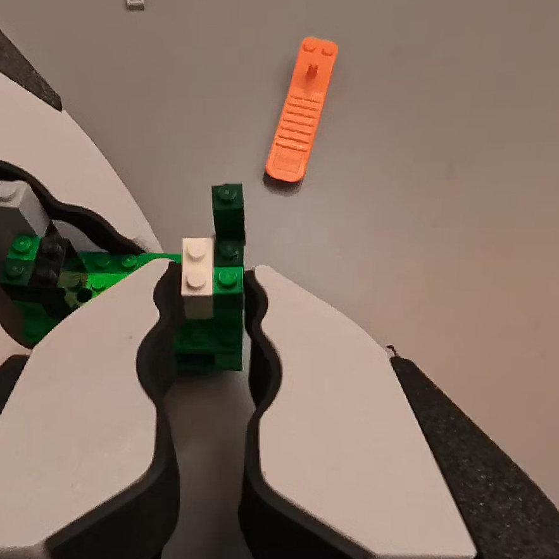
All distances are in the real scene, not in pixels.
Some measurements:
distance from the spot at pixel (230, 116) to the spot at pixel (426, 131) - 8.1 cm
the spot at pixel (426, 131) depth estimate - 22.6 cm
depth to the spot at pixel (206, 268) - 12.8 cm
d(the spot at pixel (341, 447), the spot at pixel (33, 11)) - 25.1 cm
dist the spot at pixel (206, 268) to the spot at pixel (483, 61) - 18.9 cm
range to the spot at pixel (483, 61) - 25.1 cm
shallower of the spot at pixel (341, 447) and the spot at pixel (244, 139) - the spot at pixel (341, 447)
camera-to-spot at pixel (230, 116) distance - 21.7 cm
